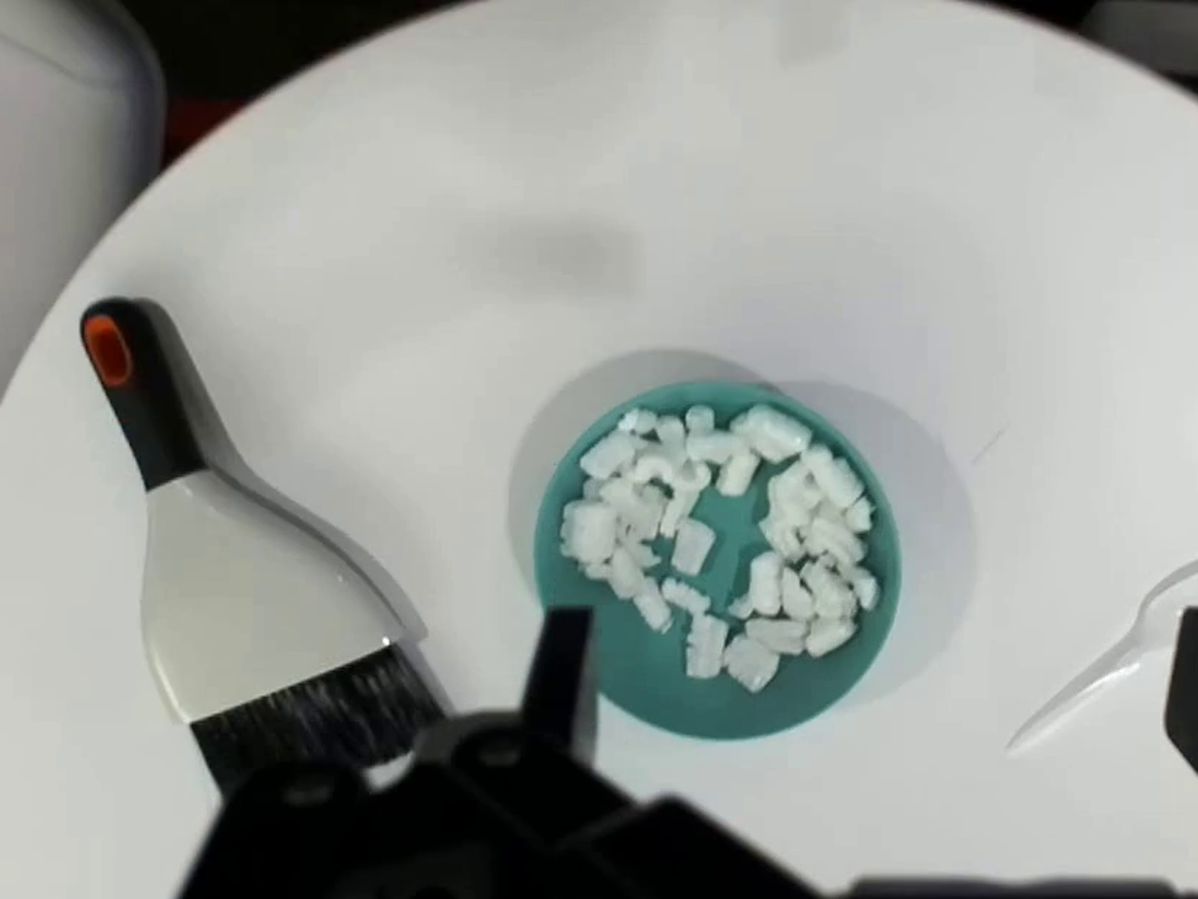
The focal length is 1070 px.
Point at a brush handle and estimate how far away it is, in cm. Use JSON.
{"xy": [125, 351], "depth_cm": 54.4}
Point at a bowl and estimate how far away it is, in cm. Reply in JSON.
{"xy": [694, 707], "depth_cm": 57.2}
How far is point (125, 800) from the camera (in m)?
0.647
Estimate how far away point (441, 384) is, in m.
0.554
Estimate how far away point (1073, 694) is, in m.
0.553
